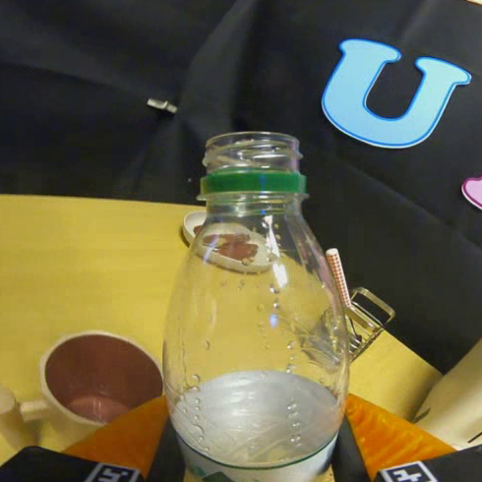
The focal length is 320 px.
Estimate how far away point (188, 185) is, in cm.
100.3
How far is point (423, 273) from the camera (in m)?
0.559
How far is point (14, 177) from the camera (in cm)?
72.4
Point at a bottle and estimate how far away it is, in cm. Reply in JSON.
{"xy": [256, 355], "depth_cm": 8.5}
